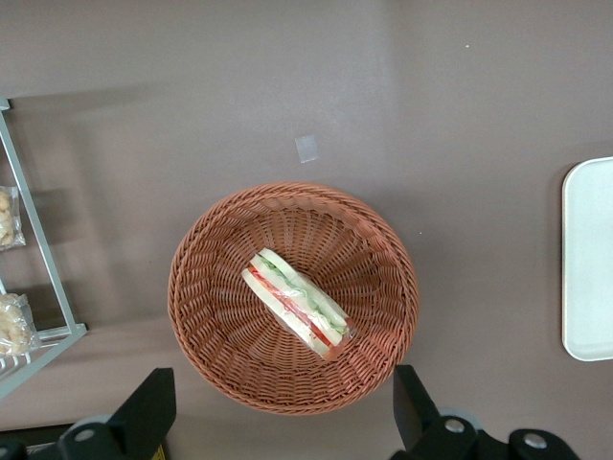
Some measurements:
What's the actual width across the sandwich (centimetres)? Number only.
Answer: 5
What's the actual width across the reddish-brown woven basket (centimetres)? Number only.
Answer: 30
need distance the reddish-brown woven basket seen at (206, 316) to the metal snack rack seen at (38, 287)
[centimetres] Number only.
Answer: 24
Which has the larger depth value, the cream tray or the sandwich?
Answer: cream tray
